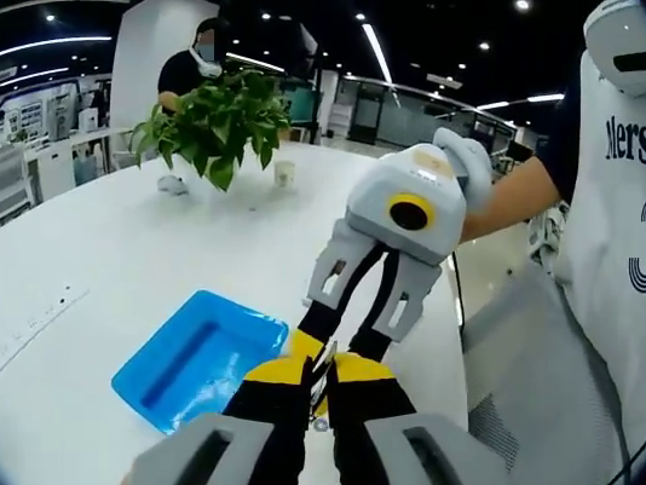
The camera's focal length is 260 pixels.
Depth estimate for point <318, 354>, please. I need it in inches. 5.7
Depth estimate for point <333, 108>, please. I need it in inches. 223.2
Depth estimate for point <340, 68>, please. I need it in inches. 202.7
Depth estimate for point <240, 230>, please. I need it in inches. 20.6
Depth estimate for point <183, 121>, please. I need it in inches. 17.9
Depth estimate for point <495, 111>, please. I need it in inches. 177.2
